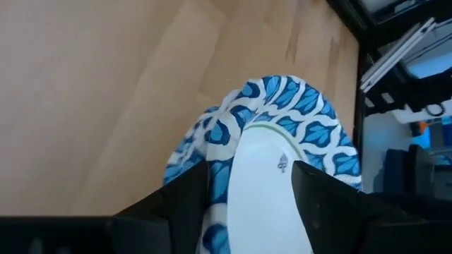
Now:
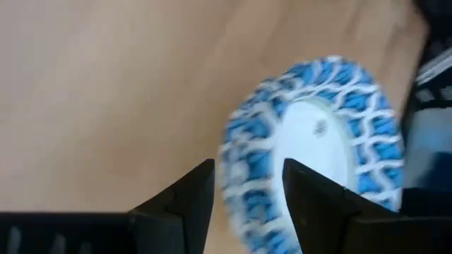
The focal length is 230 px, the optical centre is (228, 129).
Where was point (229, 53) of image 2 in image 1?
[159, 86]
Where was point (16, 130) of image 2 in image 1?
out of view
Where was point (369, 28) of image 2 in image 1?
[309, 45]
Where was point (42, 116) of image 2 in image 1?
out of view
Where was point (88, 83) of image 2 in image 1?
out of view
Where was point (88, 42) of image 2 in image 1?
out of view
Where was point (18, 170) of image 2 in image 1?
out of view
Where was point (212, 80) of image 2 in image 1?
[140, 119]
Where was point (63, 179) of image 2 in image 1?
out of view
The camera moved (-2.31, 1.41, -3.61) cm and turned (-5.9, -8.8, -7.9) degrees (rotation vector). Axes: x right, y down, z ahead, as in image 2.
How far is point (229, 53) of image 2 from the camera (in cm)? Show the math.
In image 1: (159, 86)
Lens distortion: small
With the camera's turn undone = (159, 86) rotated by (5.9, 8.8, 7.9) degrees = (203, 56)
Disparity in x = 203 − 229 = -26 px
Pixels from centre = 203 − 228 = -25 px
Depth = (focal length × move right − pixels from centre × move ahead) ÷ disparity = (230 × (-2.31) − (-25) × (-3.61)) ÷ (-26) = (-531.3 − 90.25) ÷ (-26) = -621.55 ÷ (-26) = 23.9 cm
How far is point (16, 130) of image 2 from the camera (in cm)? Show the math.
In image 1: out of view, so can't triangulate
Estimated depth ≈ 15.2 cm
